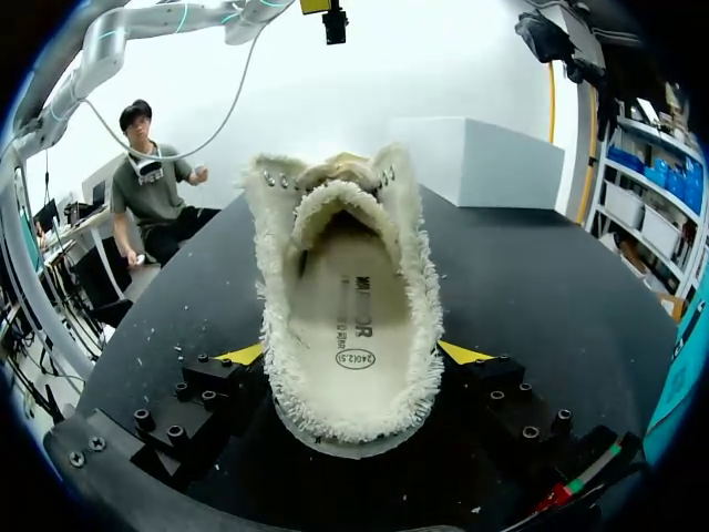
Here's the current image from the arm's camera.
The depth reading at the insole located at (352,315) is 11.7 cm.
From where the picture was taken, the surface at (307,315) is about 11.6 cm away.
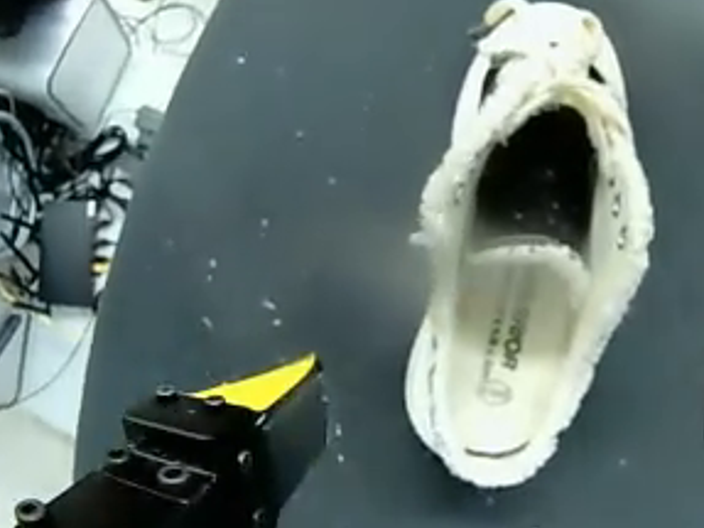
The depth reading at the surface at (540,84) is 20.8 cm.
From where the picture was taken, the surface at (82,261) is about 93.9 cm away.
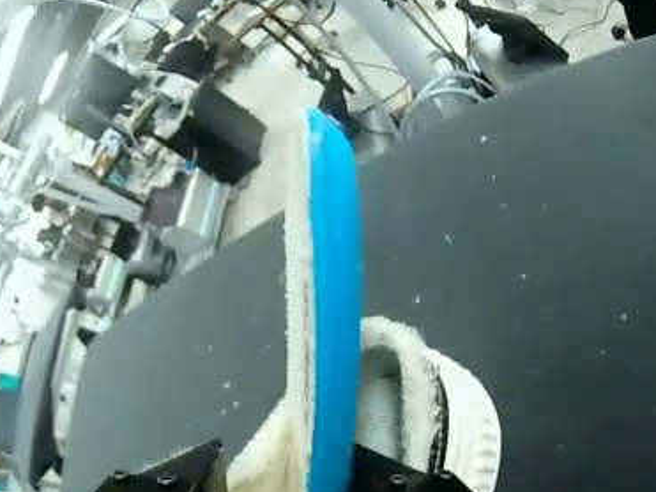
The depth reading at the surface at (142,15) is 391.7 cm.
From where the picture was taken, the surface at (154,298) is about 40.9 cm away.
